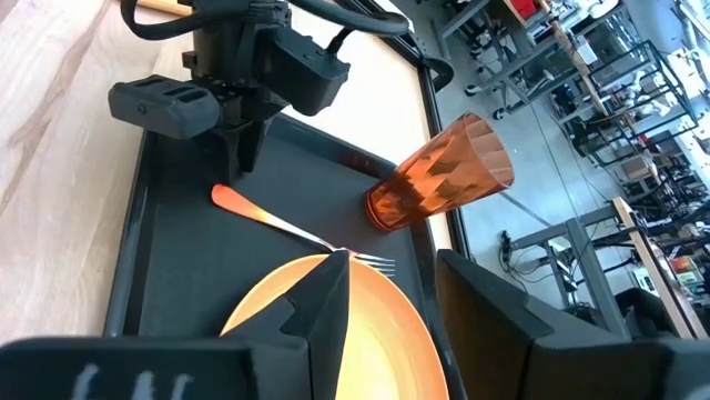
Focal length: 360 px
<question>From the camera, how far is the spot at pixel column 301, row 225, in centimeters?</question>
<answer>36.2cm.</answer>
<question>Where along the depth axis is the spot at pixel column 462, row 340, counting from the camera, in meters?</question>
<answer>0.086m.</answer>
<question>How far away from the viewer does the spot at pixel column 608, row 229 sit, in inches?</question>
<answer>95.8in.</answer>
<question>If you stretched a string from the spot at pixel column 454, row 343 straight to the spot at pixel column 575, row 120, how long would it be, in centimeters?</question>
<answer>579.9cm.</answer>
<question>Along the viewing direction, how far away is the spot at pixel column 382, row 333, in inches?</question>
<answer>14.6in.</answer>
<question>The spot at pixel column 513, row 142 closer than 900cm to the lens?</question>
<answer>Yes.</answer>
